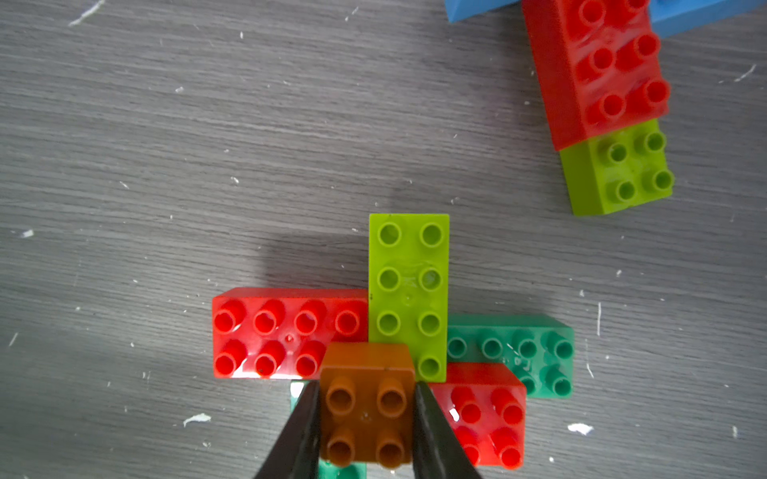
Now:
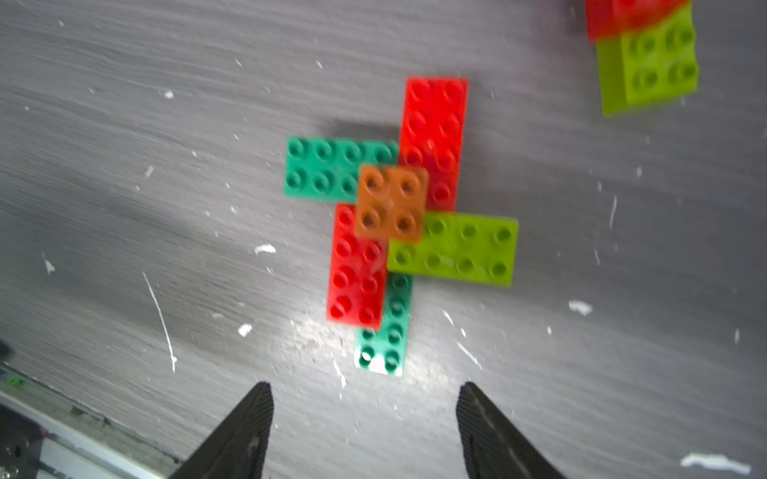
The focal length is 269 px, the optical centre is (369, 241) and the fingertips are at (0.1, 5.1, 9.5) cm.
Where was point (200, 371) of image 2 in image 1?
out of view
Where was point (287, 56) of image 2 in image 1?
[190, 171]
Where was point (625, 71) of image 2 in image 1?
[597, 180]
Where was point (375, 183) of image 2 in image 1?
[343, 399]
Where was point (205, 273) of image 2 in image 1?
[116, 463]
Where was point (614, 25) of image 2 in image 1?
[584, 137]
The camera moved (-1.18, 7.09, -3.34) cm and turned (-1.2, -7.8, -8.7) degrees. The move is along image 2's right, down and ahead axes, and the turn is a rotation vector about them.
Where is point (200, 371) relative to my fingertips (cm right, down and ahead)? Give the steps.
In image 1: out of view, so can't triangulate
Estimated depth ≈ 21.6 cm
Right of the camera ≈ -13.6 cm
Down from the camera ≈ 9.7 cm
From the fingertips = (right, down, depth) - fingertips = (-13.6, 9.7, 21.6) - (0.1, 5.1, 9.5) = (-13.7, 4.6, 12.1) cm
If I closed now, would that point be between the fingertips? no
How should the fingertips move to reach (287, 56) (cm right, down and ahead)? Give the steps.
In image 1: (190, 171)
Lens distortion: small, but non-square pixels can throw off triangulation
Estimated depth ≈ 18.9 cm
Right of the camera ≈ -5.8 cm
Down from the camera ≈ -12.2 cm
From the fingertips = (right, down, depth) - fingertips = (-5.8, -12.2, 18.9) - (0.1, 5.1, 9.5) = (-5.9, -17.3, 9.4) cm
If I closed now, would that point be between the fingertips? no
